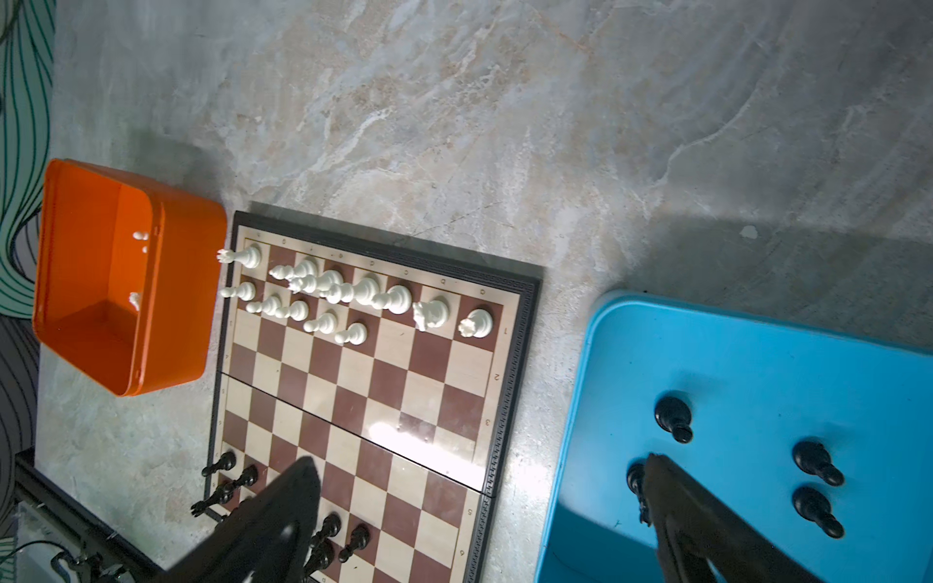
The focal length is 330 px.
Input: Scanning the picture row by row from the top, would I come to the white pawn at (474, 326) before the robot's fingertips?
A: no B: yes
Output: B
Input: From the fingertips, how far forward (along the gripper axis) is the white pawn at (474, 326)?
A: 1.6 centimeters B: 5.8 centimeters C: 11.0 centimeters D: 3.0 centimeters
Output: C
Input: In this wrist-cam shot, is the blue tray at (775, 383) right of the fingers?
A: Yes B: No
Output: A
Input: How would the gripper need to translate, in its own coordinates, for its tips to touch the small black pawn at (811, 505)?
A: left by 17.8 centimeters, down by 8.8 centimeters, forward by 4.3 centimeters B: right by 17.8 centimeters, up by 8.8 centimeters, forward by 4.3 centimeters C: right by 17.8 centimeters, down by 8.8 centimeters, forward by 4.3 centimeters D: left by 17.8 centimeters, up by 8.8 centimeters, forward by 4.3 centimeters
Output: C
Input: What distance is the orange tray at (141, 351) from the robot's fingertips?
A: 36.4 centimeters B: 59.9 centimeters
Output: A
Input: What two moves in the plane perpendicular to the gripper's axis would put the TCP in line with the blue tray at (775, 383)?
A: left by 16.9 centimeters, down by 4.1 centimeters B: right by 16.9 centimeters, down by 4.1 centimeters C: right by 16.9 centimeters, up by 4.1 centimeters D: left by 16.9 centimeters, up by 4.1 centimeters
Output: B
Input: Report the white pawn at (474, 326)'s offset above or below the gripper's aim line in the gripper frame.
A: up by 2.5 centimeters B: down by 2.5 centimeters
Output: B
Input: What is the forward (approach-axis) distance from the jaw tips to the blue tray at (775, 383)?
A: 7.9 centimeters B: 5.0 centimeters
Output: A
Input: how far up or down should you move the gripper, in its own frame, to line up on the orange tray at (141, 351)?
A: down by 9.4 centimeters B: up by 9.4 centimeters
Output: A
